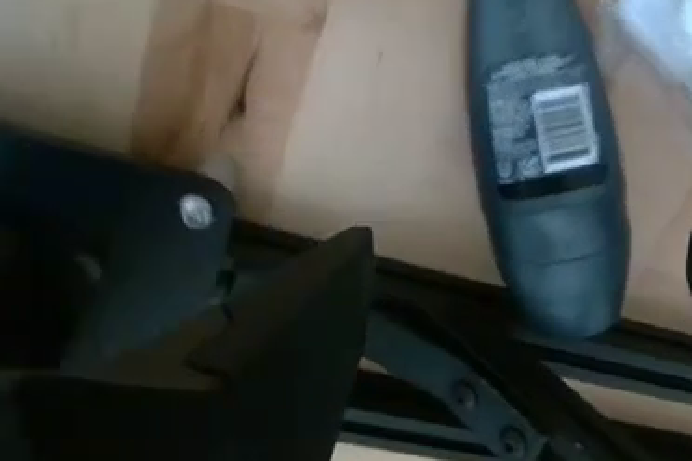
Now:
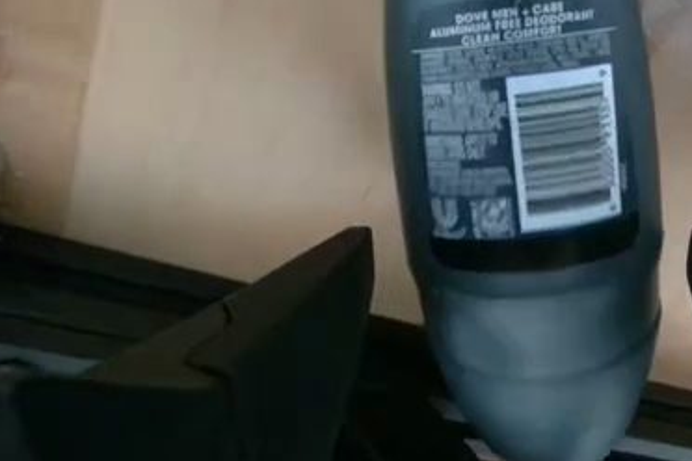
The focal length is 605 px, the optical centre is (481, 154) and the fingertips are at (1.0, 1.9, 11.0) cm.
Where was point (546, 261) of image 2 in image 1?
[559, 188]
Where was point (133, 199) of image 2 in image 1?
[309, 197]
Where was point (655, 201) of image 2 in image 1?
[617, 160]
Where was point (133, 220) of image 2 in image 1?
[307, 211]
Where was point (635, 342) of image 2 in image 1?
[613, 239]
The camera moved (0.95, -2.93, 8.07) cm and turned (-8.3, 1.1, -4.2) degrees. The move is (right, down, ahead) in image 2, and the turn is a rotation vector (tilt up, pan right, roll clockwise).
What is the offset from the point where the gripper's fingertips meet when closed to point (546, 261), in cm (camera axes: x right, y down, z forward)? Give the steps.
Same point in image 1: (559, 188)
Lens distortion: small
With the camera's turn undone = (559, 188) rotated by (8.3, -1.1, 4.2) degrees = (548, 105)
Shift in y = 105 − 261 = -156 px
Pixels from centre = 105 − 154 = -49 px
Depth = (focal length × move down − pixels from centre × move ahead) / shift = (605 × (-2.93) − (-49) × 8.07) / (-156) = (-1772.65 − (-395.43)) / (-156) = -1377.22 / (-156) = 8.8 cm
Right of the camera = (x − centre x) × depth / focal length = (546 − 481) × 8.8 / 605 = 0.9 cm
Down from the camera = (y − centre y) × depth / focal length = (261 − 154) × 8.8 / 605 = 1.6 cm
Offset = (right, down, depth) − fingertips = (0.9, 1.6, 8.8) − (1.0, 1.9, 11.0) = (-0.1, -0.3, -2.2) cm
Would the fingertips close on that exact spot? maybe
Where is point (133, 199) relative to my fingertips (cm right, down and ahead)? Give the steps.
Same point in image 1: (309, 197)
Lens distortion: small
With the camera's turn undone = (309, 197) rotated by (8.3, -1.1, 4.2) degrees = (297, 96)
Shift in x = 297 − 133 = 164 px
Pixels from centre = 297 − 481 = -184 px
Depth = (focal length × move right − pixels from centre × move ahead) / shift = (605 × 0.95 − (-184) × 8.07) / 164 = (574.75 − (-1484.88)) / 164 = 2059.63 / 164 = 12.6 cm
Right of the camera = (x − centre x) × depth / focal length = (133 − 481) × 12.6 / 605 = -7.2 cm
Down from the camera = (y − centre y) × depth / focal length = (199 − 154) × 12.6 / 605 = 0.9 cm
Offset = (right, down, depth) − fingertips = (-7.2, 0.9, 12.6) − (1.0, 1.9, 11.0) = (-8.2, -1.0, 1.6) cm
Would the fingertips close on that exact spot? no
